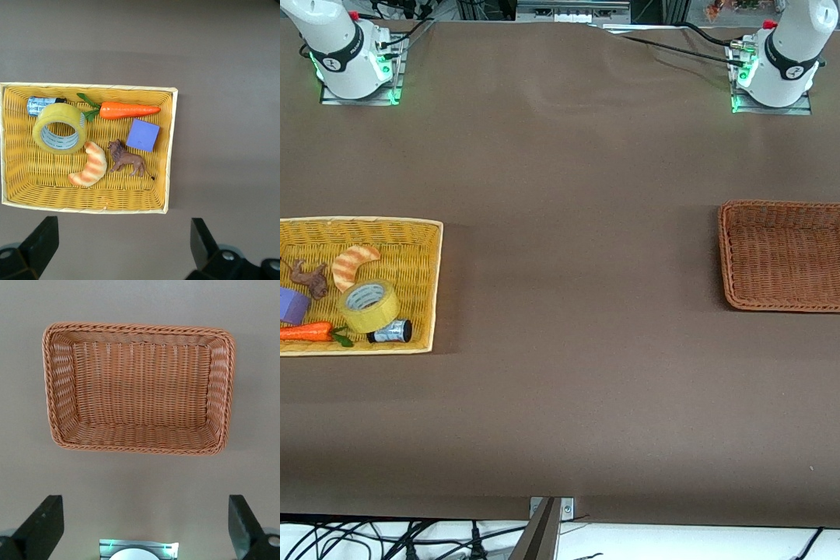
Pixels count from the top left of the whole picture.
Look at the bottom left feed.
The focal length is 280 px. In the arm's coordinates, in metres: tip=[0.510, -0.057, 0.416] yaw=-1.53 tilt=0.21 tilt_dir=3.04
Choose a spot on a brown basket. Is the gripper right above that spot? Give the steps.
Brown basket: at (136, 329)
Spot straight below the gripper: (164, 366)
Gap right in the picture ≈ -0.045 m
Gap up in the picture ≈ 0.075 m
Picture right, in the arm's axes = (cos(yaw), sin(yaw)) = (cos(-1.53), sin(-1.53)) = (0.041, -0.999)
Picture up, in the arm's axes = (-sin(yaw), cos(yaw)) = (0.999, 0.041)
Move = gap right * picture right + gap up * picture up = -0.045 * (0.041, -0.999) + 0.075 * (0.999, 0.041) = (0.073, 0.048) m
Target = tip + move = (0.510, -0.057) + (0.073, 0.048) = (0.583, -0.009) m
Distance to move = sqrt(0.073^2 + 0.048^2) = 0.087 m
Lined up (within 0.02 m)? 0.087 >= 0.02, so no
